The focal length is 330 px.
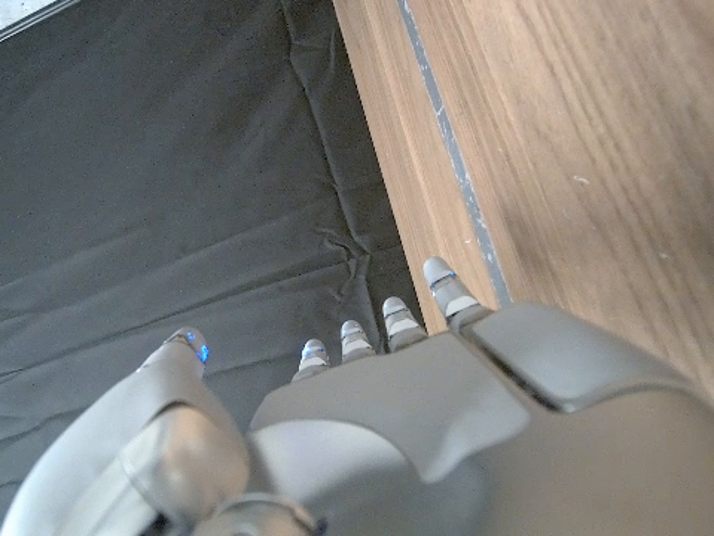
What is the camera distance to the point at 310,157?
569 millimetres

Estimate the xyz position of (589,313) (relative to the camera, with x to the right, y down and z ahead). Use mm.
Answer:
(108, 20, 177)

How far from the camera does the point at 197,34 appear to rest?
65.3cm

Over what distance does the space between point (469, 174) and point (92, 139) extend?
2.387ft

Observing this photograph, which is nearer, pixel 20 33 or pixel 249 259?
pixel 249 259

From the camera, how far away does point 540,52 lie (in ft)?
0.553

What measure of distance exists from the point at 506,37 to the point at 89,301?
654 millimetres

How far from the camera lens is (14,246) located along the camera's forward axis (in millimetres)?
547

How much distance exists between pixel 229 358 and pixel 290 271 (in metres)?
0.156

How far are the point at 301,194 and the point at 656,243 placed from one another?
472 millimetres

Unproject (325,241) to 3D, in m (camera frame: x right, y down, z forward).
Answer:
(-0.055, -0.038, 0.530)

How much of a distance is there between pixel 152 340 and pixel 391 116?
47.3cm

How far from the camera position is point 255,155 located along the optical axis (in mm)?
574

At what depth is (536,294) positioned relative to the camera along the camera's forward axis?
216 millimetres

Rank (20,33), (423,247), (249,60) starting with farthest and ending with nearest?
1. (20,33)
2. (249,60)
3. (423,247)

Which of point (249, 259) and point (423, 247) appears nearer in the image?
point (423, 247)

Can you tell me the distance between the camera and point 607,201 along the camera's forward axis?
15.3 cm

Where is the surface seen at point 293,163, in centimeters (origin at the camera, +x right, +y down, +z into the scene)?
(-11.3, -16.7, 56.7)

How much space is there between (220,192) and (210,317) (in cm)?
20.4

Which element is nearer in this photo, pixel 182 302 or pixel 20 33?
pixel 182 302

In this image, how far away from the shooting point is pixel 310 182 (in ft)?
1.826

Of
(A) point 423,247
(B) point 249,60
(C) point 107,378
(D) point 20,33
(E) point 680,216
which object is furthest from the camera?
(D) point 20,33

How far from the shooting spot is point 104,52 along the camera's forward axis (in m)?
0.659
